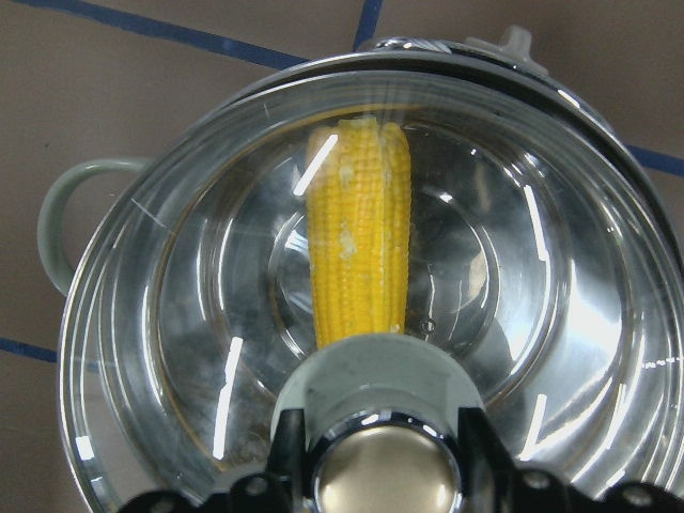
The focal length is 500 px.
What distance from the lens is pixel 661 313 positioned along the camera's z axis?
7.72 inches

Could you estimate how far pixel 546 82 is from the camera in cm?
18.1

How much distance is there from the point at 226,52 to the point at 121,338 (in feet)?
0.605

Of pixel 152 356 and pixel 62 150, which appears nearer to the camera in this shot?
pixel 152 356

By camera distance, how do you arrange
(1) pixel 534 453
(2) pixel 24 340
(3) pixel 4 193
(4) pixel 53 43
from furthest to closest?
1. (2) pixel 24 340
2. (3) pixel 4 193
3. (4) pixel 53 43
4. (1) pixel 534 453

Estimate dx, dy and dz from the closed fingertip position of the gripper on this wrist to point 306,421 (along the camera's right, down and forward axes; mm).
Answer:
(-23, -9, -12)

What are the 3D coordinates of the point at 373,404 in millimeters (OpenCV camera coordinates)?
(8, 41, 139)

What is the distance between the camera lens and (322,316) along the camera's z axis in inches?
9.76

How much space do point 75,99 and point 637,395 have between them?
0.351m

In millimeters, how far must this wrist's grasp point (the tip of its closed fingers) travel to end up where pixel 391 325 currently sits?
90

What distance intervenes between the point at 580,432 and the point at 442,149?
5.84 inches

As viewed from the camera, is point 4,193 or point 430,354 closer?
point 430,354

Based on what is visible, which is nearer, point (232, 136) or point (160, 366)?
point (232, 136)

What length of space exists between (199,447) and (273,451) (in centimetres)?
12.6

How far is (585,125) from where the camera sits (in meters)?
0.176

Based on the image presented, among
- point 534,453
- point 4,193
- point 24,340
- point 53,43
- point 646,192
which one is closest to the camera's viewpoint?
point 646,192

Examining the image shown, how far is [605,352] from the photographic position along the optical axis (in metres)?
0.224

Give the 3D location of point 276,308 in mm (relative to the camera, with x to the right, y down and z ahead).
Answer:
(-37, 28, 271)

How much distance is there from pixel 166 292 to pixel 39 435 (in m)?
0.261

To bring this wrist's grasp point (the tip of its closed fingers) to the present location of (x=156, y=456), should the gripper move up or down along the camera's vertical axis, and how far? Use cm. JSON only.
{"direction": "down", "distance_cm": 3.2}

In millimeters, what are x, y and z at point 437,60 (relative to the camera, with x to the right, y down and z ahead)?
(32, -68, 172)

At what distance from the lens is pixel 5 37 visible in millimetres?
307

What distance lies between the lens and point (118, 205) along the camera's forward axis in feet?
0.603

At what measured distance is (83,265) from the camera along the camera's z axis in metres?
0.188

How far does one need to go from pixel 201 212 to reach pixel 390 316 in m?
0.102

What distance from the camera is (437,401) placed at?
149 millimetres

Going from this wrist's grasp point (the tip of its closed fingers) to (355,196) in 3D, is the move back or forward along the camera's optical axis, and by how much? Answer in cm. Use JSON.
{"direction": "forward", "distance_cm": 6.2}
